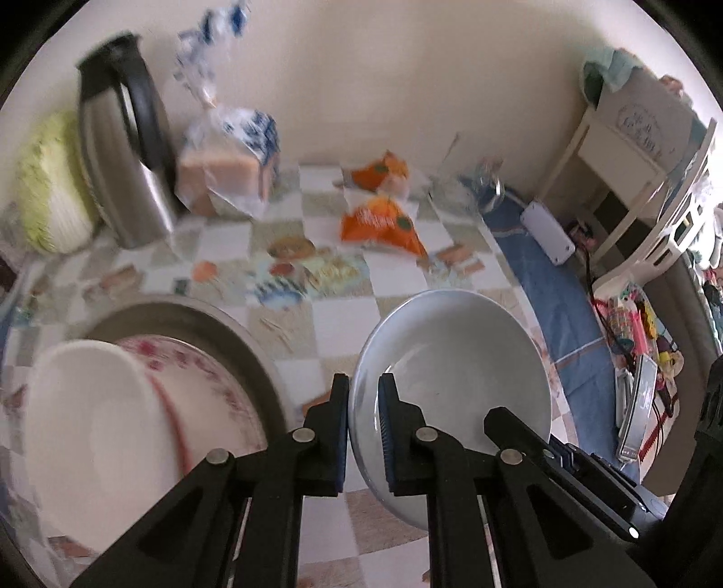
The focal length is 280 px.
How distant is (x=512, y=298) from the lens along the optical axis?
334mm

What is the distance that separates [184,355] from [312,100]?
0.376 metres

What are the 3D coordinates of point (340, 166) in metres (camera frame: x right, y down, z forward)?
(-0.033, -0.240, 0.415)

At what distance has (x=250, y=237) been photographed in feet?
1.011

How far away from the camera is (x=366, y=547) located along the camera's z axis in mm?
169

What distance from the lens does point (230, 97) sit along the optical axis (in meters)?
0.273

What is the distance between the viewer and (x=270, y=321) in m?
0.260

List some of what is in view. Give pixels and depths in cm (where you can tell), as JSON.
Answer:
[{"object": "floral plate", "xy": [212, 376], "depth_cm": 17.8}, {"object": "pale grey bowl", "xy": [456, 362], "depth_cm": 15.6}, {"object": "steel kettle", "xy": [122, 172]}, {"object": "white chair", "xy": [668, 226]}, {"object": "bread bag", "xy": [230, 168], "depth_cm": 24.7}, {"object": "steel basin", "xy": [212, 326], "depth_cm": 19.1}]

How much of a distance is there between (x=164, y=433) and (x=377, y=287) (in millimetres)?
255

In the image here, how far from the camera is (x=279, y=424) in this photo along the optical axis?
0.169 meters

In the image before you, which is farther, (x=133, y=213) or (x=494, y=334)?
(x=133, y=213)

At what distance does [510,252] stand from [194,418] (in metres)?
0.454

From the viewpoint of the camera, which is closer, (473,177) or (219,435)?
(219,435)

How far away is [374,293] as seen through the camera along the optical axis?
298 mm

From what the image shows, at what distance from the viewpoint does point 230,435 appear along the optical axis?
17.4cm

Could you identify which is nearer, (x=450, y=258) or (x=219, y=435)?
(x=219, y=435)

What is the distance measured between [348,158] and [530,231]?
0.354 meters

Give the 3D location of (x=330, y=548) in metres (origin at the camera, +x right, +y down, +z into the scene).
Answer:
(-0.024, 0.194, 0.164)
